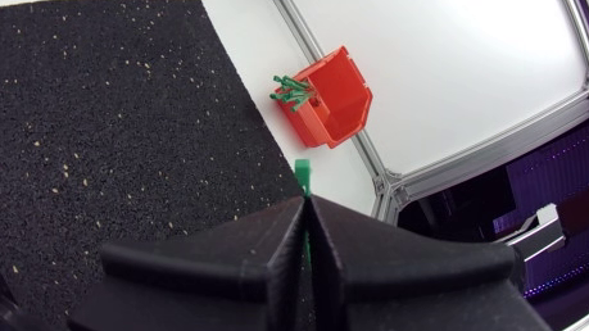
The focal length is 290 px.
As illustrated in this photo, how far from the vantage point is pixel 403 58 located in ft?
2.275

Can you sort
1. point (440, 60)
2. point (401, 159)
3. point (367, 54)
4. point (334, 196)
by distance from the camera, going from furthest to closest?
point (401, 159) → point (367, 54) → point (440, 60) → point (334, 196)

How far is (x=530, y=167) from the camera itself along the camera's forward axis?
2.100 meters

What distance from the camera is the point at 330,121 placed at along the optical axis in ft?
2.160

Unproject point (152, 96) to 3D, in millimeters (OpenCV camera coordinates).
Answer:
(-167, -75, 303)

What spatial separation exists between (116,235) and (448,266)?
26.4 centimetres

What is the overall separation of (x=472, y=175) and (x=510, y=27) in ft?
1.386

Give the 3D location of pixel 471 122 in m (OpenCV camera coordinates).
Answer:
(0.489, -0.105, 0.692)

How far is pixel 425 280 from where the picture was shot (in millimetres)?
39

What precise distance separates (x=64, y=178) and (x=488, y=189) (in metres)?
2.123

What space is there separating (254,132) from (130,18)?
249 millimetres

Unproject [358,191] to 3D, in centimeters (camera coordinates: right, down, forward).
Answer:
(16.0, 6.8, 71.7)

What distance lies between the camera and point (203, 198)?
0.324 metres

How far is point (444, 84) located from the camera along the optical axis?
0.679 meters

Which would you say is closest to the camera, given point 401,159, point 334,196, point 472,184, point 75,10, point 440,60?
point 75,10

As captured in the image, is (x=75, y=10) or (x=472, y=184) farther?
(x=472, y=184)

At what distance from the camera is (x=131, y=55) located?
0.289 m

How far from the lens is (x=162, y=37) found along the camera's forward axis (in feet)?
1.107

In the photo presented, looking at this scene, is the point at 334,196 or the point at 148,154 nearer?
the point at 148,154

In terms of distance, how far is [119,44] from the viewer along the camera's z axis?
0.278 meters

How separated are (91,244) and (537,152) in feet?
9.933

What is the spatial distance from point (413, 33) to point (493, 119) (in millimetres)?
329

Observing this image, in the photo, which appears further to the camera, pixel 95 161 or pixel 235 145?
pixel 235 145
